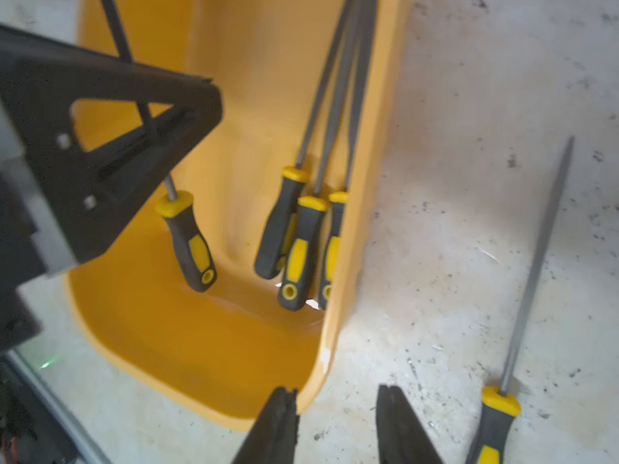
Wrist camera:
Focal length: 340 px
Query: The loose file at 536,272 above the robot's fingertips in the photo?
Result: yes
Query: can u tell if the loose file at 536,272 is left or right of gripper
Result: right
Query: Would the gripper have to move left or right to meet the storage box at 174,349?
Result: left
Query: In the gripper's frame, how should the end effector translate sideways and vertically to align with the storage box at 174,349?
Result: 92mm left / 69mm down
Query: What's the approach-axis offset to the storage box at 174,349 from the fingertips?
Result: 70mm
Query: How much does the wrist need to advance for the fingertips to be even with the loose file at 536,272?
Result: 67mm
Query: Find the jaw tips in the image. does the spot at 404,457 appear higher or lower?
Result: lower
